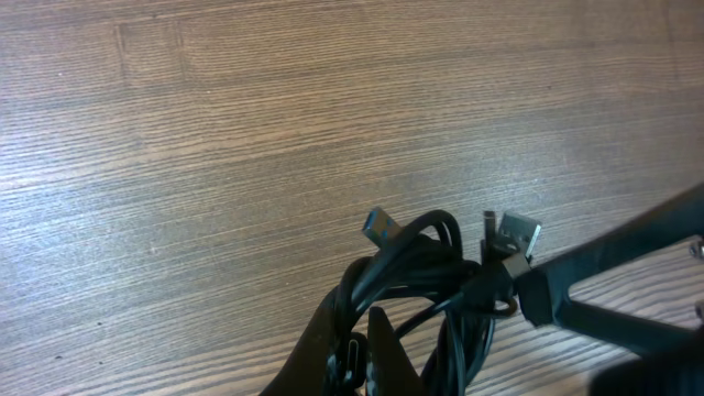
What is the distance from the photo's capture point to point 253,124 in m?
0.246

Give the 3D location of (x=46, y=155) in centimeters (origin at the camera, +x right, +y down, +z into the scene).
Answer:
(-18.8, -2.7, 21.6)

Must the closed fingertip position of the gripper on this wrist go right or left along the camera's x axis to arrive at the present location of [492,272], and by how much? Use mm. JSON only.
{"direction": "right", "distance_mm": 49}

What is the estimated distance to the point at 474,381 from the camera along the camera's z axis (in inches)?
10.66

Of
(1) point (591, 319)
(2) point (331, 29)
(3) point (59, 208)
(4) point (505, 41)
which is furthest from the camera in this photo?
(4) point (505, 41)

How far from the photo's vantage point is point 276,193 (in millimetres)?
247

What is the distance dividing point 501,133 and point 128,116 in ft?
0.899

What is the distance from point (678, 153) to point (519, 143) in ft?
0.576

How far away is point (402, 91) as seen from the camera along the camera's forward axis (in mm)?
274

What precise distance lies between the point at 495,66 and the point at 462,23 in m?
0.044

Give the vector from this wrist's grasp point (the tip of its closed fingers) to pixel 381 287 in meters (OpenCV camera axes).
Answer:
(0.009, -0.008, 0.009)

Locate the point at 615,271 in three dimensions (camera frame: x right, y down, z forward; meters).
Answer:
(0.231, 0.063, 0.310)

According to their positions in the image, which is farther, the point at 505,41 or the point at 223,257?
the point at 505,41

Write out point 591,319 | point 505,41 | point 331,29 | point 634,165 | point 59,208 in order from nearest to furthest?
point 591,319 < point 59,208 < point 331,29 < point 505,41 < point 634,165

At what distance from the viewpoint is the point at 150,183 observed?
0.750 feet

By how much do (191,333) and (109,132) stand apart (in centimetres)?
13.9

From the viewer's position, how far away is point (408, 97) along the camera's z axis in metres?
0.275

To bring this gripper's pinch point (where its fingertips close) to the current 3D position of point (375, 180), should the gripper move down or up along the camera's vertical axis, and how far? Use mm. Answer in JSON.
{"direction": "up", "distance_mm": 47}

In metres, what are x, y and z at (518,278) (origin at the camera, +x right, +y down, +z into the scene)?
(0.056, 0.027, 0.119)

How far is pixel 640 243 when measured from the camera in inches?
4.36

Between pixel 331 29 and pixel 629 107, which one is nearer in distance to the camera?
pixel 331 29

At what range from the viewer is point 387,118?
0.885ft

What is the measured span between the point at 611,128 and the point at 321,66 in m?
0.265

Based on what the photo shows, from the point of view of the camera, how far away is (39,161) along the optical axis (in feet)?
0.706

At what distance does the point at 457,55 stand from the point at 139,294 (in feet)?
0.945

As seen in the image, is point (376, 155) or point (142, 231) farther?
point (376, 155)

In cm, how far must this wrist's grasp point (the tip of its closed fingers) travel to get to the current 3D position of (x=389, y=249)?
2.7
